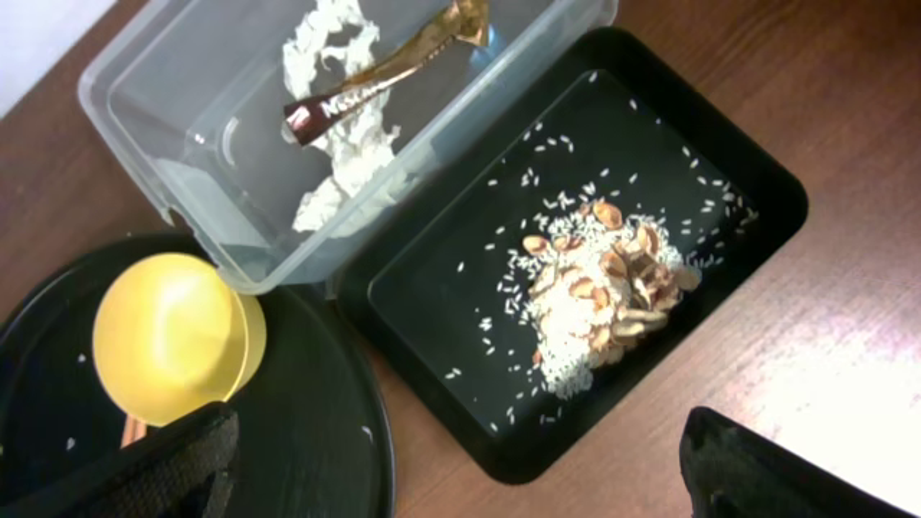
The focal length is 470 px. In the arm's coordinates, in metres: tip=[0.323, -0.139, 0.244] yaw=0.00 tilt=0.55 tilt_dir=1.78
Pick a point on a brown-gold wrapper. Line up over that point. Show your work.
Brown-gold wrapper: at (389, 65)
Going straight down, the gripper lands at: (500, 340)
Error right in the image ≈ -0.079 m
Error up in the image ≈ 0.201 m
Image right, in the arm's axes = (cos(yaw), sin(yaw)) = (cos(0.00), sin(0.00)) = (1.000, 0.000)
Image up, in the arm's axes = (-sin(yaw), cos(yaw)) = (0.000, 1.000)
Move = error right · image right + error up · image up = -0.079 · (1.000, 0.000) + 0.201 · (0.000, 1.000) = (-0.079, 0.201) m
New position = tip + move = (0.323, -0.139) + (-0.079, 0.201) = (0.244, 0.062) m
Length of the move = √((-0.079)² + 0.201²) = 0.216 m
Already lined up (within 0.02 m)? 0.216 ≥ 0.02, so no
